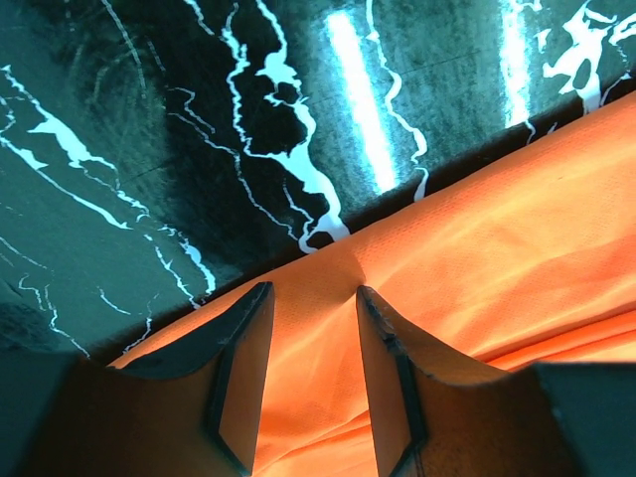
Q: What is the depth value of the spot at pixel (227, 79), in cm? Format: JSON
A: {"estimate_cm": 11.1}
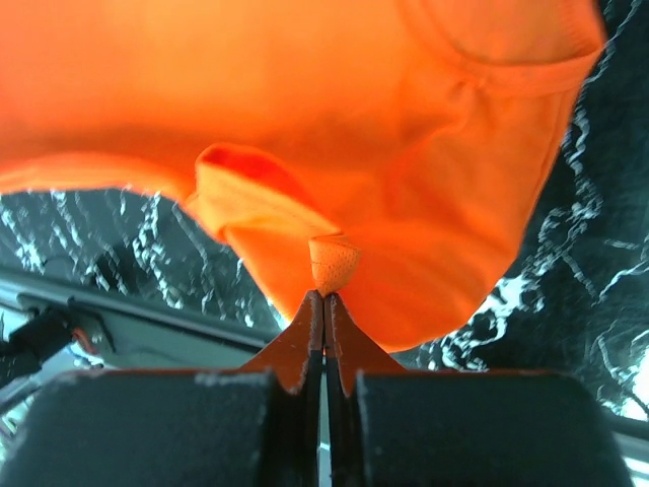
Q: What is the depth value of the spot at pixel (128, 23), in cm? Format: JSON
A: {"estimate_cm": 28.6}
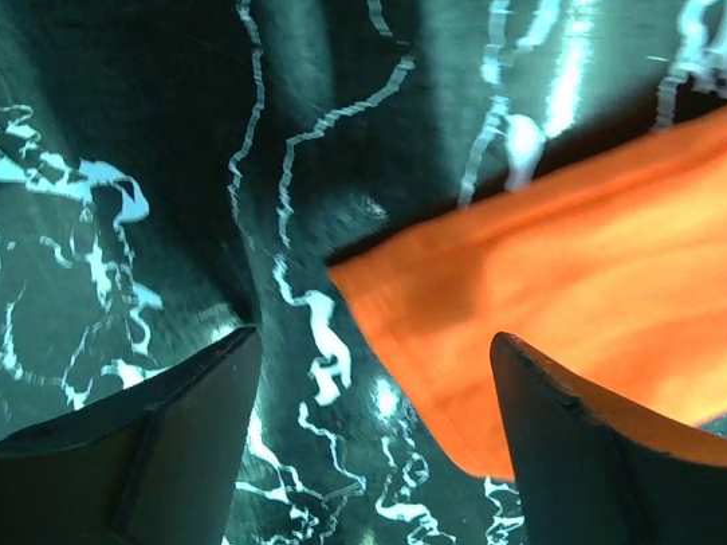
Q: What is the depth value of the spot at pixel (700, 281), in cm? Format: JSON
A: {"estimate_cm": 15.6}
